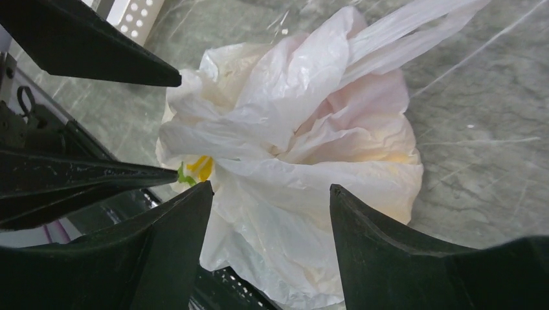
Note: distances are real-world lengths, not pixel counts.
point-to-point distance the point at (374,245)–the point at (44,32) ... 7 in
point-to-point distance the point at (433,245)–the point at (326,251) ... 5 in
point-to-point distance the point at (307,103)–the point at (522,23) ... 8 in
camera-nearest of the point at (44,32) and the point at (433,245) ... the point at (433,245)
depth excess of the point at (307,103) over the point at (374,245) ... 3 in
the point at (171,124) vs the point at (522,23) closest ... the point at (171,124)
depth at the point at (326,251) ... 7 in
